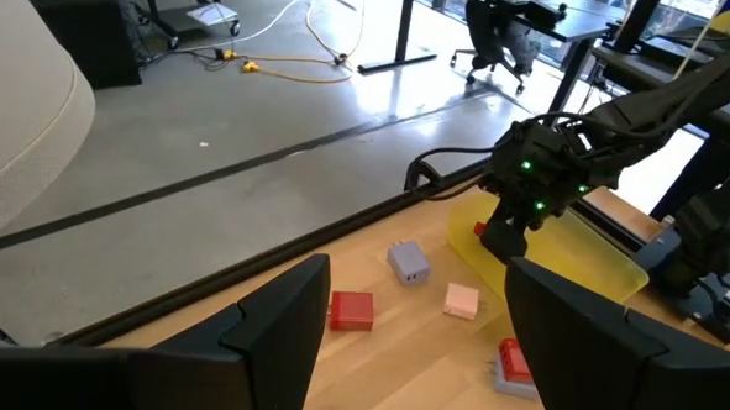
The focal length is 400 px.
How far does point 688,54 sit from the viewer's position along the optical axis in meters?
0.905

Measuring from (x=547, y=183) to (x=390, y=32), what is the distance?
343.2 centimetres

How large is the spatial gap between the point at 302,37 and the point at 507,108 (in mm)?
1758

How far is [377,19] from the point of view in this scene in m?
3.766

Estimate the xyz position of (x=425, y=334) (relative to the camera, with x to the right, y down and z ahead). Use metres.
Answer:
(0.082, 0.174, 0.536)

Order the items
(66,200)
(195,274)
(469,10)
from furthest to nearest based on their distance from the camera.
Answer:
1. (469,10)
2. (66,200)
3. (195,274)

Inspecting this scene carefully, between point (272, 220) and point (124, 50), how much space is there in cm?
156.2

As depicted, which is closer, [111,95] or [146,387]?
[146,387]

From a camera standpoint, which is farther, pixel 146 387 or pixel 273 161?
pixel 273 161

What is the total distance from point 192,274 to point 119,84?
1641 mm

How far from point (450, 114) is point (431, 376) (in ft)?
7.770

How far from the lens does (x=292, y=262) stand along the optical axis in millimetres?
603

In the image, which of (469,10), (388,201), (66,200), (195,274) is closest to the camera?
(388,201)

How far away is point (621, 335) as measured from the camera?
0.062m

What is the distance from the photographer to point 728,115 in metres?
0.789

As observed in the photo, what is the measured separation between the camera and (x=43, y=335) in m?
1.334

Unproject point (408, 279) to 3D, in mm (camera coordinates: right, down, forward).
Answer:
(64, 109, 584)

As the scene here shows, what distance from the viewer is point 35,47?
163mm

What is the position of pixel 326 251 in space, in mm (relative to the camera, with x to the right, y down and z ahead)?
(-59, 72, 625)

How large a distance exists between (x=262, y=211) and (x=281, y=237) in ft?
0.610

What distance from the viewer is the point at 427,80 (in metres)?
2.998

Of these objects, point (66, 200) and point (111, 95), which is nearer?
point (66, 200)

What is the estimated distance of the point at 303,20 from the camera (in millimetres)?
3585
